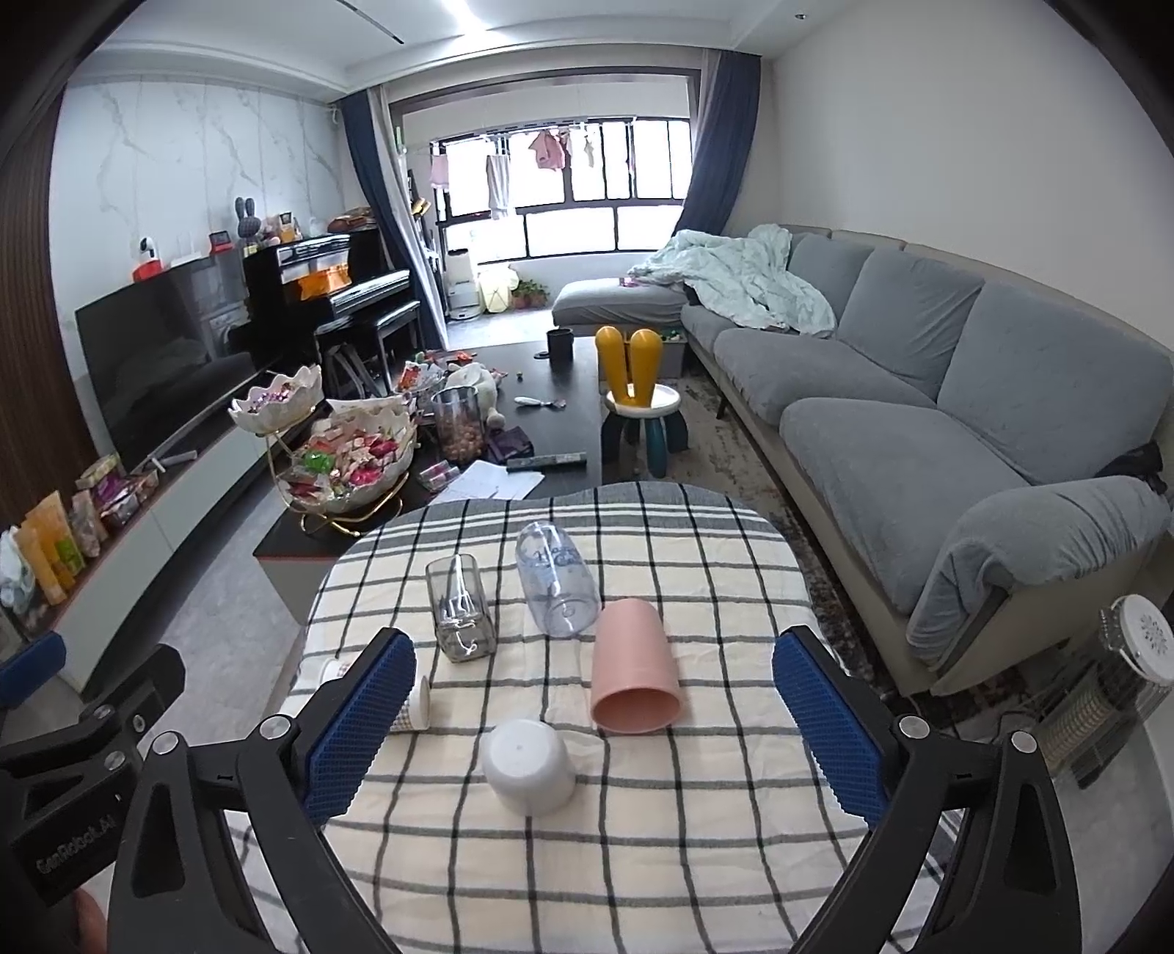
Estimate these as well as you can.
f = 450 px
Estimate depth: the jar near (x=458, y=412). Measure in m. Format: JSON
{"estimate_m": 0.878}

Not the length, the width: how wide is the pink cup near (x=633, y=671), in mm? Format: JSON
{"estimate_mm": 67}

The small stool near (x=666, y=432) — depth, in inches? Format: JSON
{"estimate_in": 65.3}

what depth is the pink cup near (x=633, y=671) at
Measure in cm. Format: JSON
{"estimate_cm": 33.0}

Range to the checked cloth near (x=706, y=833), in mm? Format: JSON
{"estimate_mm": 271}

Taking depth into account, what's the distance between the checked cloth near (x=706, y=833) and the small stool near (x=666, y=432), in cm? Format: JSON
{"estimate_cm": 149.2}

